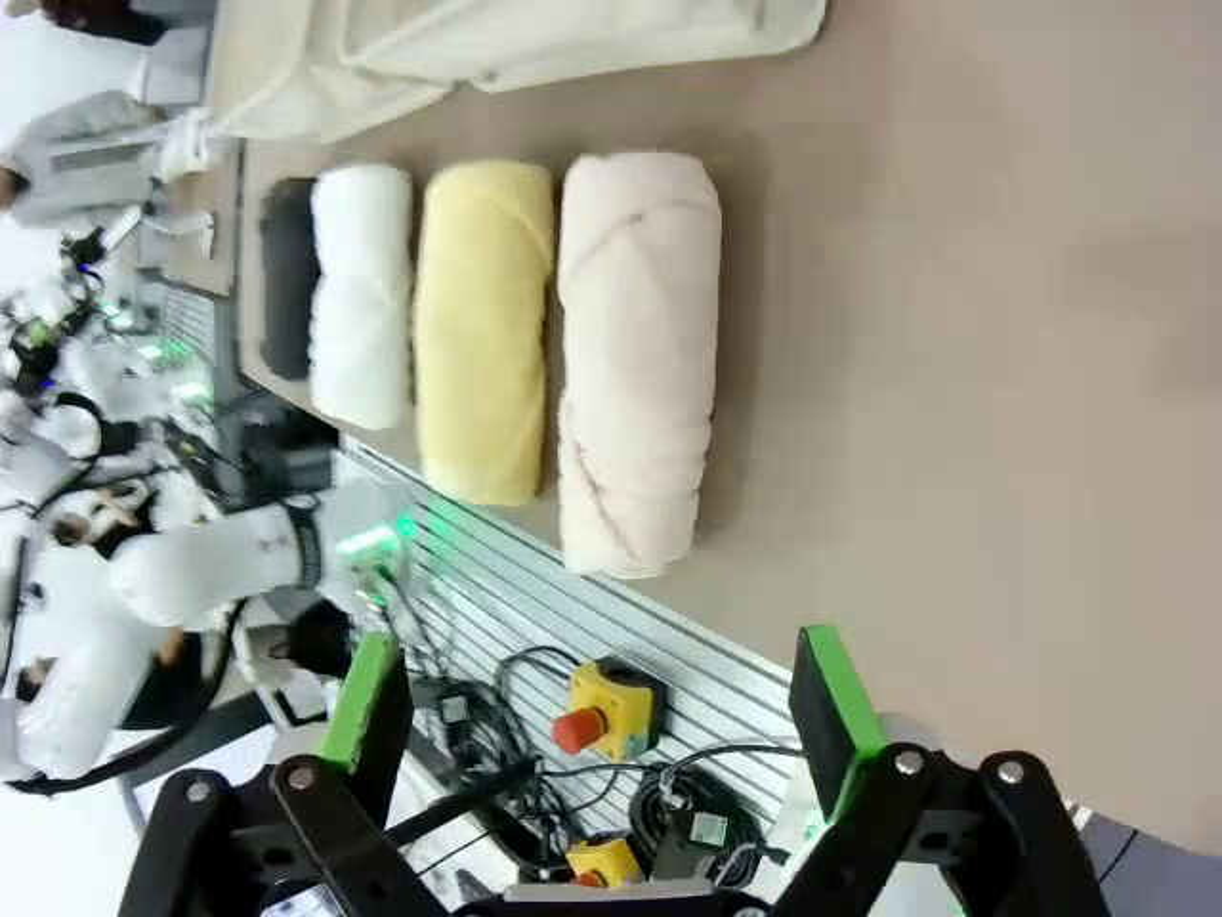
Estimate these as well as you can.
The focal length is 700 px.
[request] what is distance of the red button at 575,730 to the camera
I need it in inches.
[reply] about 23.3in
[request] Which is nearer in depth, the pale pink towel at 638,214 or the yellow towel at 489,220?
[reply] the pale pink towel
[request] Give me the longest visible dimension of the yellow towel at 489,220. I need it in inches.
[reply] about 8.1in
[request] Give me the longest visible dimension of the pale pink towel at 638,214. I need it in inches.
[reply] about 8.1in
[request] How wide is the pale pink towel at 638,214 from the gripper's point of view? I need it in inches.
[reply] about 2.8in
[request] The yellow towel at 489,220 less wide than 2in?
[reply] no
